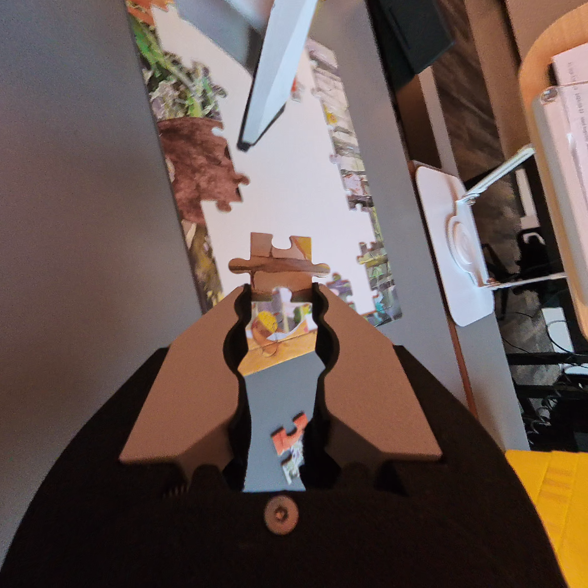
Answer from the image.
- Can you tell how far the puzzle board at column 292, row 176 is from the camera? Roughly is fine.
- 25 centimeters
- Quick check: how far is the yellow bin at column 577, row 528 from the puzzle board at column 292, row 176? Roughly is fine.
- 41 centimeters
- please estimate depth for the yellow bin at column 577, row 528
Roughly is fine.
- 26 centimeters
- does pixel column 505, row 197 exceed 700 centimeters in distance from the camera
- no
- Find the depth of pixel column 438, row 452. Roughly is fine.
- 6 centimeters
